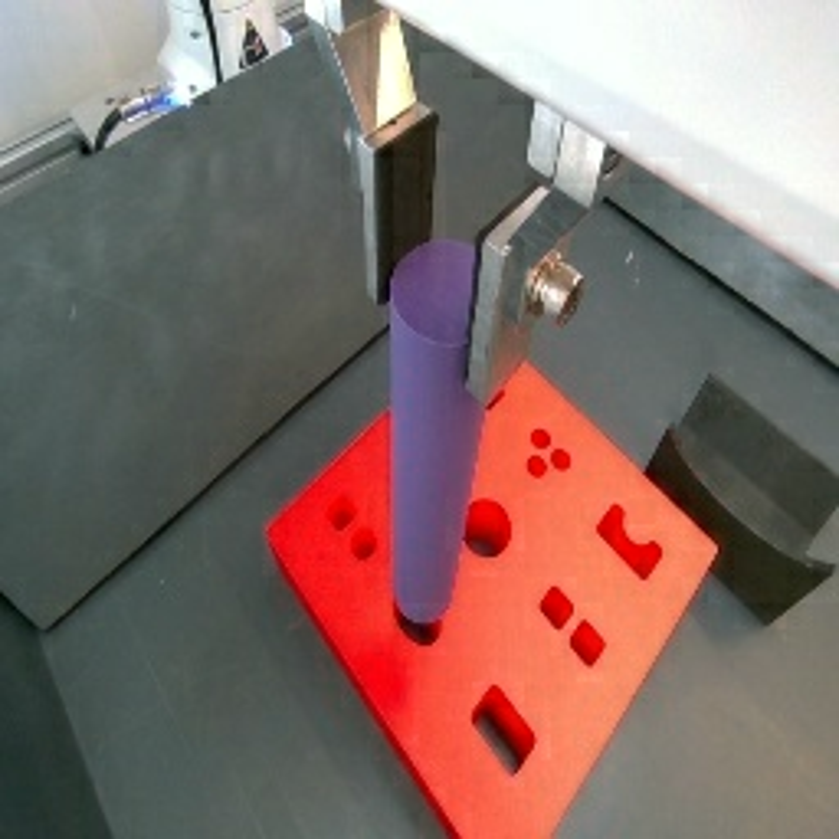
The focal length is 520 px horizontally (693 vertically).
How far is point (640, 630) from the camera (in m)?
0.33
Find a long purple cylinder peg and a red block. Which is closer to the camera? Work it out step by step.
Long purple cylinder peg: pixel (427, 460), depth ≈ 18.0 cm
Red block: pixel (624, 657), depth ≈ 32.6 cm
Depths: 18.0 < 32.6
Answer: long purple cylinder peg
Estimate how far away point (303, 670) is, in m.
0.37
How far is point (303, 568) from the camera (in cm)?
35.3
